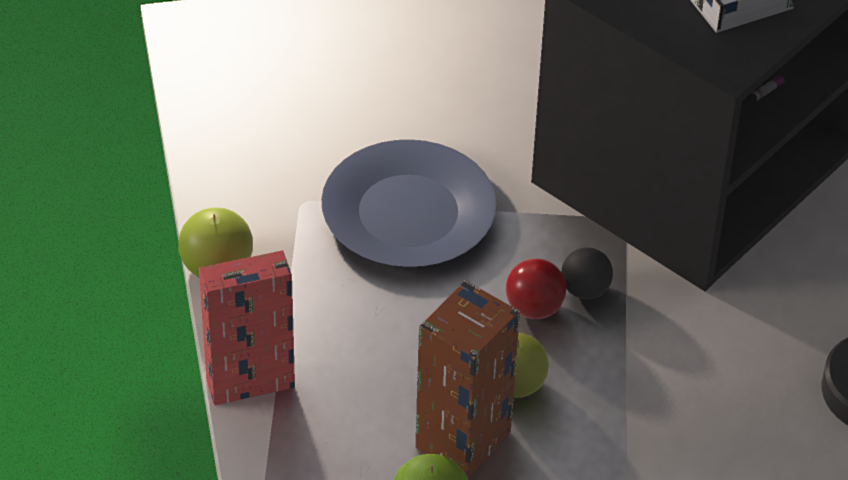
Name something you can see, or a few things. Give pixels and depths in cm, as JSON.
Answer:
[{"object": "ball", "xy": [536, 288], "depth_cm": 267.9}]

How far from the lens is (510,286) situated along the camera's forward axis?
2.695 m

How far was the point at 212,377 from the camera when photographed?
2.599 m

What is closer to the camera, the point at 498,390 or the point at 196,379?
the point at 498,390

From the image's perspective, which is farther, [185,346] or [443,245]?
[185,346]

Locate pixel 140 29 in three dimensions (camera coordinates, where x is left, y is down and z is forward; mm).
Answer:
(488, -362, 4271)

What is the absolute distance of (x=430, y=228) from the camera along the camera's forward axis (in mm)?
2809

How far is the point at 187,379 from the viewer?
12.299 feet

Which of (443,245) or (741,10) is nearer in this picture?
(741,10)

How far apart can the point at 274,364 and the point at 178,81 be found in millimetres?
497

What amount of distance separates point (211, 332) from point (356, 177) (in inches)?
14.76

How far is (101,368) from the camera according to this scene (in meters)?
3.760

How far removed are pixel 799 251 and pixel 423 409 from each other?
52.2cm

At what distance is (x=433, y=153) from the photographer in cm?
287.5

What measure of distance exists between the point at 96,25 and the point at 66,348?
28.59 inches

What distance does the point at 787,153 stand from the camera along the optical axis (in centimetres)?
289.0

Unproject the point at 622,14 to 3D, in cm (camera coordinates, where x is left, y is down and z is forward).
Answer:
(-21.0, -23.8, 262.2)

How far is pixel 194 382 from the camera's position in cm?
374.5
